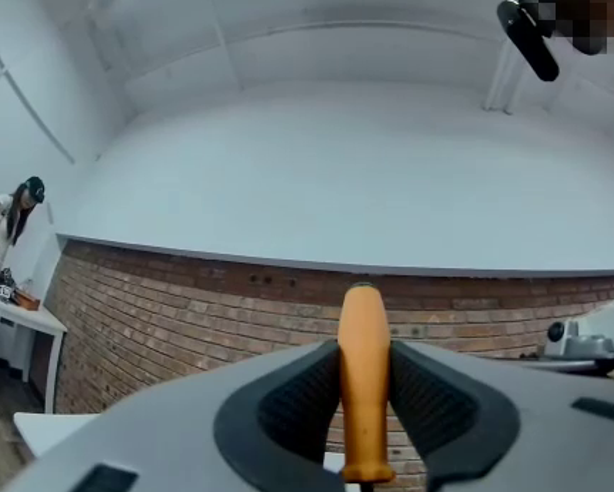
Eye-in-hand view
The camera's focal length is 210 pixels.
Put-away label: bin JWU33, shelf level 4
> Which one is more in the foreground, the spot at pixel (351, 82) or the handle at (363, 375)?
The handle at (363, 375)
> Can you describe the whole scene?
A gripper with black fingers holds an orange, handle-like object in a room with a white upper wall and brick below. At the left, a person in a dark cap stands by a white table with some items on it. Some equipment is partly visible at the right edge.
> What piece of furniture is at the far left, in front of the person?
A white table
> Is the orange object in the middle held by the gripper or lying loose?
Held by the gripper
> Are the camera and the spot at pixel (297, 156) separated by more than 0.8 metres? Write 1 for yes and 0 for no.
1
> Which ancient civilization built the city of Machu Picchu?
Machu Picchu was built by the Inca civilization.
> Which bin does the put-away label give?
The label gives bin JWU33.
